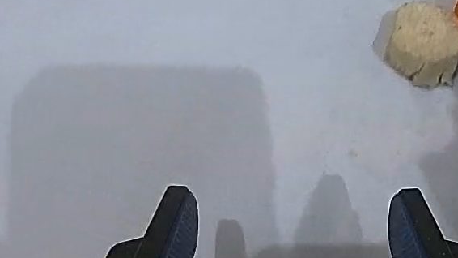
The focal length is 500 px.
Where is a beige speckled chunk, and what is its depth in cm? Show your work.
Location: (425, 45)
Opposite edges: (414, 84), (436, 6)
Span in pixels = √((436 − 414)² + (84 − 6)²) = 81 px
Actual span ≈ 3.0 cm
Depth = focal length × actual span / span in pixels = 500 × 3.0 / 81 = 18.5 cm
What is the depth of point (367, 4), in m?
0.201
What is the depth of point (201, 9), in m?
0.194
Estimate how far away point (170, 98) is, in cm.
17.7
